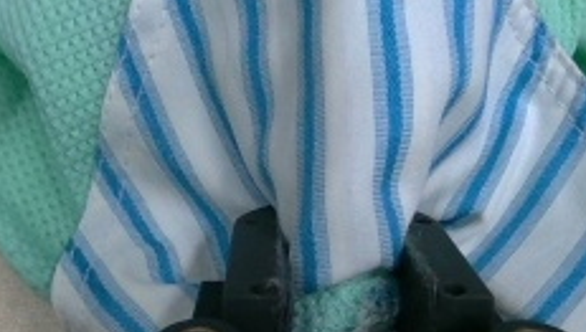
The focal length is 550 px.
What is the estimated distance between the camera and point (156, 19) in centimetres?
9.0

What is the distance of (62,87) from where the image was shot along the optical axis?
9.2 centimetres

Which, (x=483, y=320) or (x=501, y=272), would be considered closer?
(x=483, y=320)

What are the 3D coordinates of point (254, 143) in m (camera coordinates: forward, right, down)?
(0.090, -0.006, -0.004)

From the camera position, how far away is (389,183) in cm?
8.4

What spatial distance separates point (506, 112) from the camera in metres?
0.096

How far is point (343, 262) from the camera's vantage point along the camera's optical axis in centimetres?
8.5

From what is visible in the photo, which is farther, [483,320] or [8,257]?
[8,257]

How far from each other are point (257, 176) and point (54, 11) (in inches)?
1.67

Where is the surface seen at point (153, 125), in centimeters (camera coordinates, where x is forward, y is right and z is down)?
(9.2, -2.3, -0.7)

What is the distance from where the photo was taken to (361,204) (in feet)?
0.273

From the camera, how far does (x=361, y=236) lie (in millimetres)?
84

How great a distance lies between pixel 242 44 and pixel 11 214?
49mm

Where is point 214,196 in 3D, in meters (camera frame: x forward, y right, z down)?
(0.094, -0.014, 0.005)

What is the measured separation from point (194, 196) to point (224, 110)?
1.6 centimetres

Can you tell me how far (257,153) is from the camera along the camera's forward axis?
0.090 meters

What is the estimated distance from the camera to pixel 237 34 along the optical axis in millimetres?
88

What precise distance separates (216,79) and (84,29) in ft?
0.076

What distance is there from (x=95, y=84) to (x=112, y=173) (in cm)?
1.5

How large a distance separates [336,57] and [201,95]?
0.025m
